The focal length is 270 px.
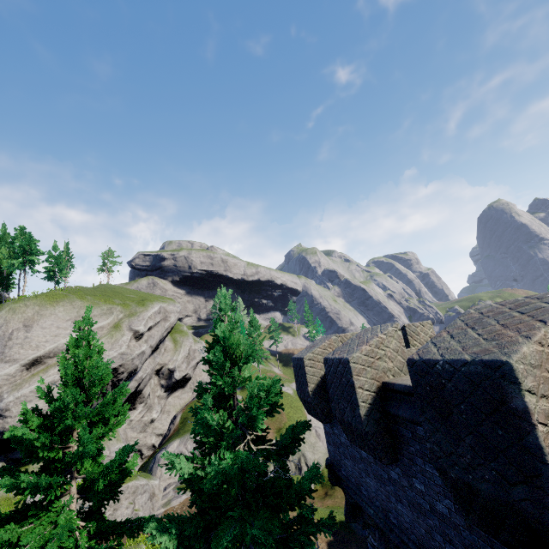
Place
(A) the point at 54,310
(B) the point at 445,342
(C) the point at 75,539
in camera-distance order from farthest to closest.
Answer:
(A) the point at 54,310, (C) the point at 75,539, (B) the point at 445,342

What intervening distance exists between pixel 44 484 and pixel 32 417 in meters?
2.15

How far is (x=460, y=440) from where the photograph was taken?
2.74 meters

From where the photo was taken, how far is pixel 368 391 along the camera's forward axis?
16.1ft

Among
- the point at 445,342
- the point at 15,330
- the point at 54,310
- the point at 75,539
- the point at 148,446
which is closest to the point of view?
the point at 445,342

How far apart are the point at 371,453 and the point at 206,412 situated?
4.13 meters

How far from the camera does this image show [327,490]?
37000mm

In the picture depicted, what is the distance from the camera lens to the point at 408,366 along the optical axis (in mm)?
3398

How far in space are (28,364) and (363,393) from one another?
1461 inches

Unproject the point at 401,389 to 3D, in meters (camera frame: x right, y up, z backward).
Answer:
(2.06, -1.85, -4.43)

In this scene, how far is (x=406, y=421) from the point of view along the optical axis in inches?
172

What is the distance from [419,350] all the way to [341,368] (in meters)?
2.10

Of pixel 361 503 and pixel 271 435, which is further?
pixel 271 435

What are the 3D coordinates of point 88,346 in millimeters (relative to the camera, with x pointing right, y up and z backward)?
(-7352, -2836, -10867)

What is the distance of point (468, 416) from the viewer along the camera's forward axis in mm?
2617

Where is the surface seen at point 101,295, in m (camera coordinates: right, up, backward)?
(-26.11, -3.17, -41.47)

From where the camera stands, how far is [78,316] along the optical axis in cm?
3472

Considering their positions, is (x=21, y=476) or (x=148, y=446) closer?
(x=21, y=476)

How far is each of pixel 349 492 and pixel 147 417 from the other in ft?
152

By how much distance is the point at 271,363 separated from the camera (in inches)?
2963

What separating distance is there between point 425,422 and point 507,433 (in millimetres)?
1038

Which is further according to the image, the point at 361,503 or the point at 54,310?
the point at 54,310

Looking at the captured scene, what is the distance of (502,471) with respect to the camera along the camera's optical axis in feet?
7.68
